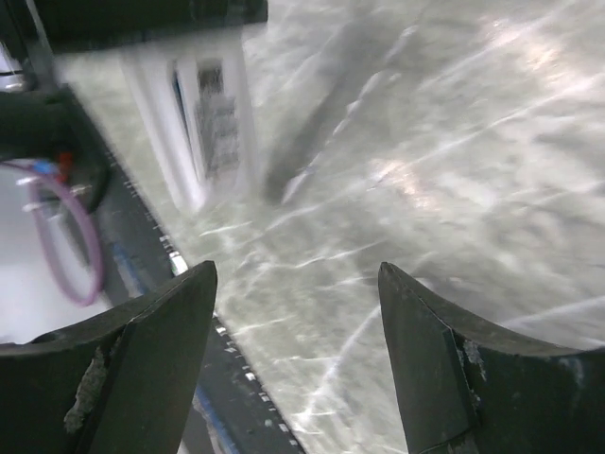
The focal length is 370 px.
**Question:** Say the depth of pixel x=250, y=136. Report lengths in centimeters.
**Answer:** Approximately 17.5cm

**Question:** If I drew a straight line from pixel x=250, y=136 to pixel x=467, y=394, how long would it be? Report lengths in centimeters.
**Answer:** Approximately 14.3cm

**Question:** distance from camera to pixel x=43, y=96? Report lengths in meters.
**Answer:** Approximately 0.350m

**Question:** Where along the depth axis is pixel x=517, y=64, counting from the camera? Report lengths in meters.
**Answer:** Approximately 0.142m

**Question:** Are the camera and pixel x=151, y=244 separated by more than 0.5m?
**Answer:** No

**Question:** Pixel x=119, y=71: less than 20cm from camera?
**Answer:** No

